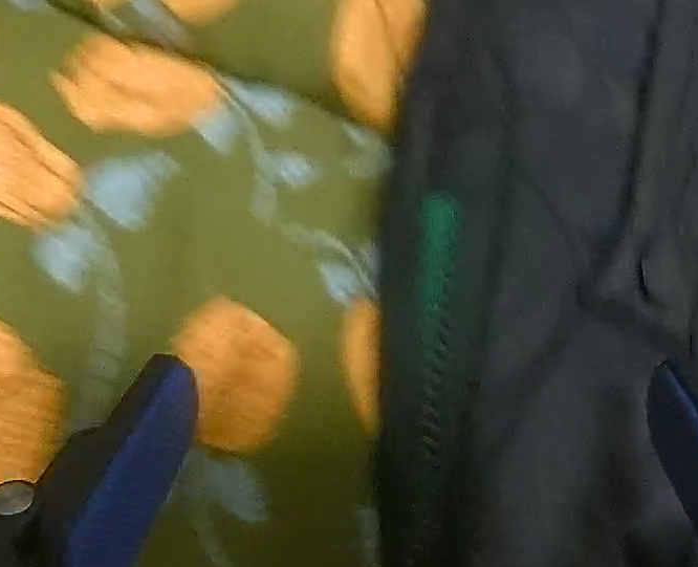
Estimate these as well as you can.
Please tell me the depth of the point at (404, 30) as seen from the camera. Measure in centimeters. 16.3
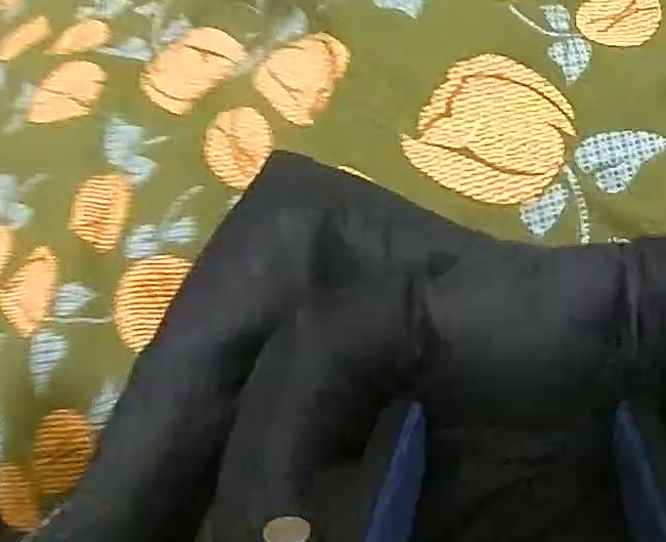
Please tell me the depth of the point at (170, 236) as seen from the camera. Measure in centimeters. 19.6
